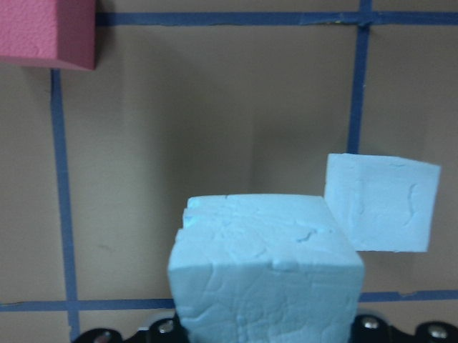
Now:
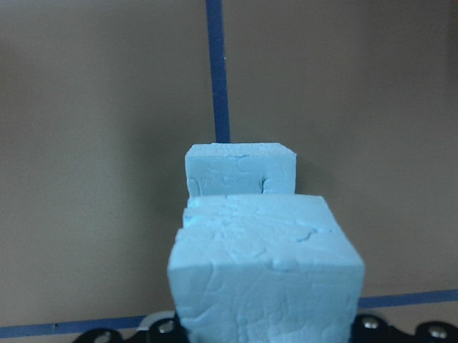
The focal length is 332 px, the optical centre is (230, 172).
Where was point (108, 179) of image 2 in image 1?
[253, 177]
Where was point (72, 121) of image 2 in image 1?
[231, 128]
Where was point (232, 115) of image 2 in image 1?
[362, 131]
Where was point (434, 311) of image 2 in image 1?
out of view
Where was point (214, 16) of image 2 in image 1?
[357, 52]
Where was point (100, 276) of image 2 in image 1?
hidden
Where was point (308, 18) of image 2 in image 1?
[431, 59]
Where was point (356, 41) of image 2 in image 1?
out of view
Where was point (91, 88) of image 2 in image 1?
[251, 102]
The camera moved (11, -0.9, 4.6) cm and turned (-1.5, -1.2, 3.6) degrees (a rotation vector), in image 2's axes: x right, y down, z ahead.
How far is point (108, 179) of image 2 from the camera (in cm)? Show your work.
In image 1: (253, 177)
Lens distortion: small
With the camera's turn undone = (253, 177) rotated by (1.5, 1.2, -3.6) degrees = (260, 167)
Shift in x = 260 − 108 = 152 px
Pixels from centre = 260 − 230 = 30 px
Depth = (focal length × move right − pixels from centre × move ahead) ÷ shift = (332 × 11 − 30 × 4.6) ÷ 152 = (3652 − 138) ÷ 152 = 3514 ÷ 152 = 23.1 cm
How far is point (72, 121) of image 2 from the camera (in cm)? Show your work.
In image 1: (231, 128)
Lens distortion: small
With the camera's turn undone = (231, 128) rotated by (1.5, 1.2, -3.6) degrees = (235, 119)
Shift in x = 235 − 72 = 163 px
Pixels from centre = 235 − 230 = 5 px
Depth = (focal length × move right − pixels from centre × move ahead) ÷ shift = (332 × 11 − 5 × 4.6) ÷ 163 = (3652 − 23) ÷ 163 = 3629 ÷ 163 = 22.3 cm
